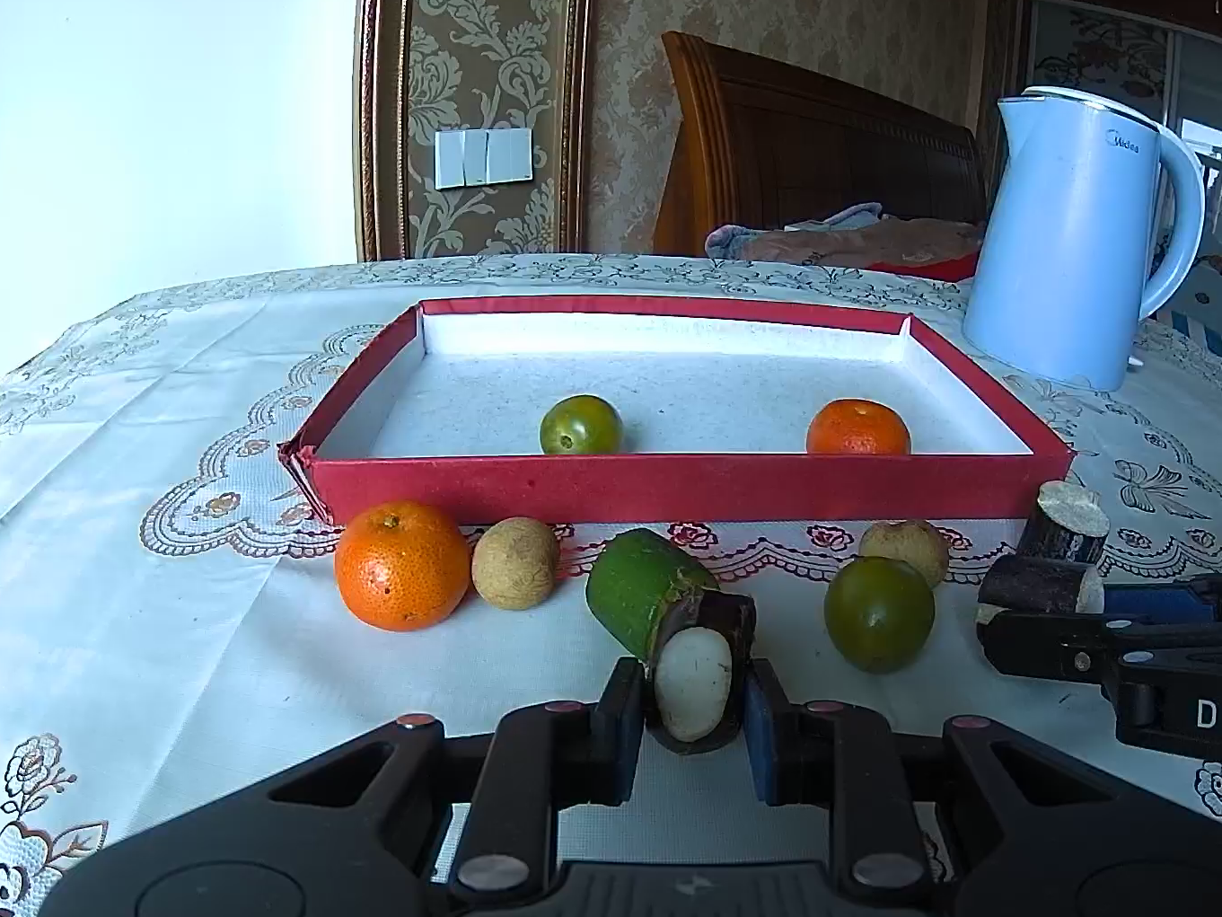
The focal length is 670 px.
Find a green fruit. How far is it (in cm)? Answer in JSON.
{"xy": [582, 424], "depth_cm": 26.0}
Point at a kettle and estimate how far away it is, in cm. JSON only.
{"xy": [1060, 295], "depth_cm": 43.5}
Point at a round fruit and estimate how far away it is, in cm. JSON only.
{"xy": [402, 558], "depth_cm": 18.1}
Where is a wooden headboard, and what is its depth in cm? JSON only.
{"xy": [777, 145], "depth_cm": 131.3}
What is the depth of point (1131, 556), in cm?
25.9
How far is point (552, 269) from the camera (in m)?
0.601
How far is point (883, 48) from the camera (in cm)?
166.3
